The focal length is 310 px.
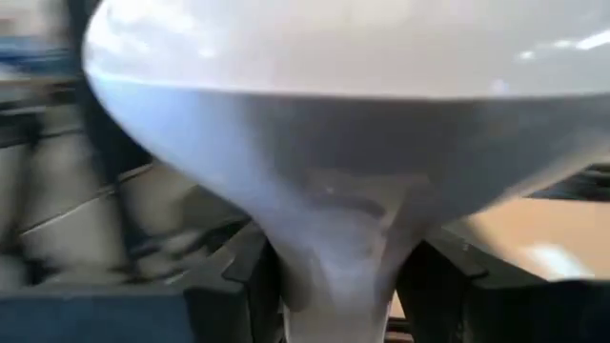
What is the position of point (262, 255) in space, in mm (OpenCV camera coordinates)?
(-10, 20, 74)

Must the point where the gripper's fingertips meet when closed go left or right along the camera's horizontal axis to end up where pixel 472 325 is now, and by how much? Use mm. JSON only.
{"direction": "right", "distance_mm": 22}

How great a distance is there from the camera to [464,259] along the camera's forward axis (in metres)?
0.07

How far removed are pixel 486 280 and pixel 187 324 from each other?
0.05 metres

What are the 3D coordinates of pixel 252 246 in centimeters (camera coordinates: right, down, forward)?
(-1.2, 1.8, 7.6)

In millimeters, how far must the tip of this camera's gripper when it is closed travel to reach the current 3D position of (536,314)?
69

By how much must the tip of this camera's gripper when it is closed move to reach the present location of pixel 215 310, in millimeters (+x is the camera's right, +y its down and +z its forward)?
(-24, 3, -61)

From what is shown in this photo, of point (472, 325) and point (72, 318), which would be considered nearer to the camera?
point (72, 318)

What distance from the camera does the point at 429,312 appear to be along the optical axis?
0.07 m

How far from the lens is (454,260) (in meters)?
0.07

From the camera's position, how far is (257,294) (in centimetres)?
7.0

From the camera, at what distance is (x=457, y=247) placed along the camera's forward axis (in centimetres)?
7.2

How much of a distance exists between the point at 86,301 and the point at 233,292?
2.5 centimetres

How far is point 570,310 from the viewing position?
38mm

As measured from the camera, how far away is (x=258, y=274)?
0.07 meters

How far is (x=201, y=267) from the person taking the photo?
0.07 metres

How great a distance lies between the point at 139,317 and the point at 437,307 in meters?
0.06

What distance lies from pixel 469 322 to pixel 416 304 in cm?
2.4

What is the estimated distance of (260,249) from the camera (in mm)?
74

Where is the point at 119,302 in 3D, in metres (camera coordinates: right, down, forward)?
(-0.021, 0.015, 0.036)

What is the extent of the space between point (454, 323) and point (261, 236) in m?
0.05

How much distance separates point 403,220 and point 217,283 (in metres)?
0.04

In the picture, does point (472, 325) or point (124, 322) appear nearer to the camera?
point (124, 322)
